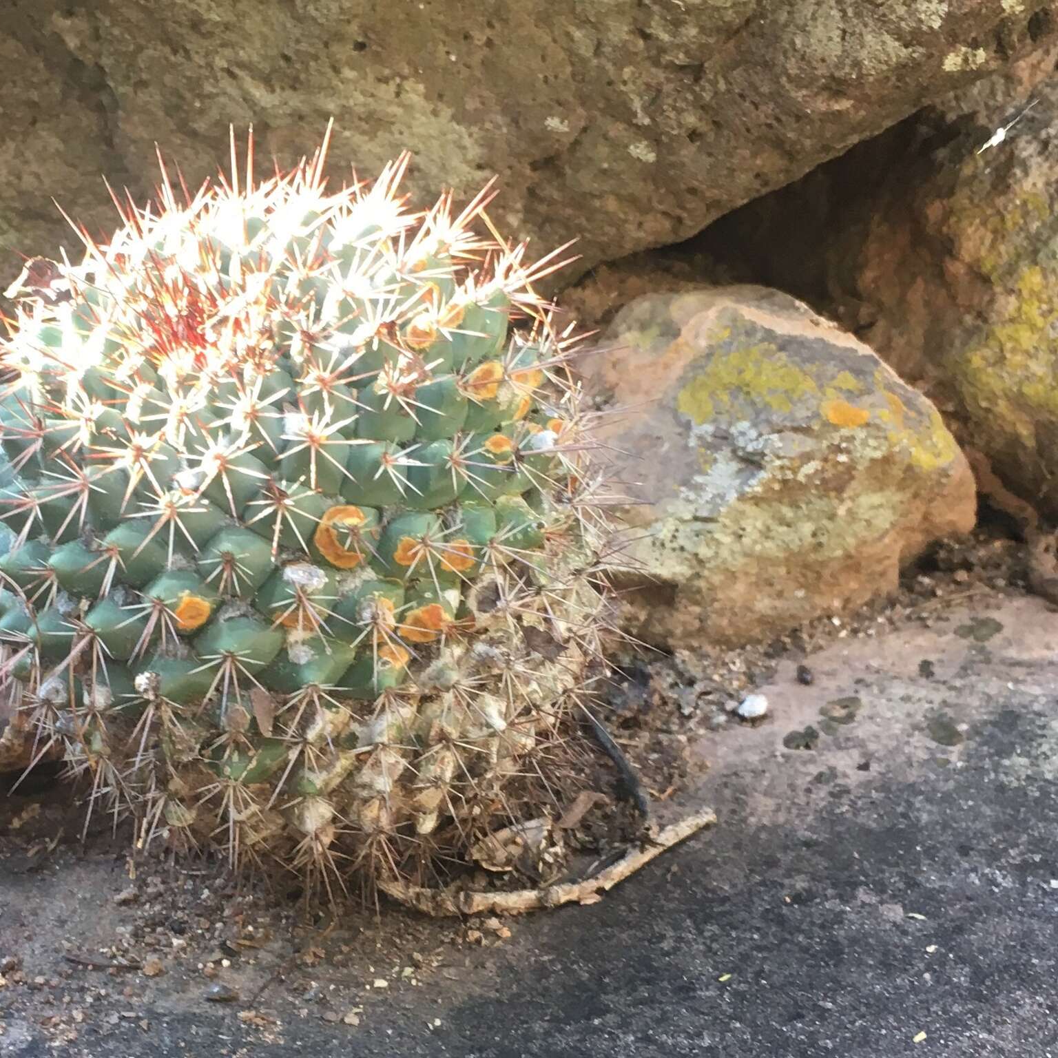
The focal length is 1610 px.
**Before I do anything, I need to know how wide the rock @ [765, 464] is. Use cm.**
8.1 centimeters.

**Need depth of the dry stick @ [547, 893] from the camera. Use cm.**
28.2 centimeters.

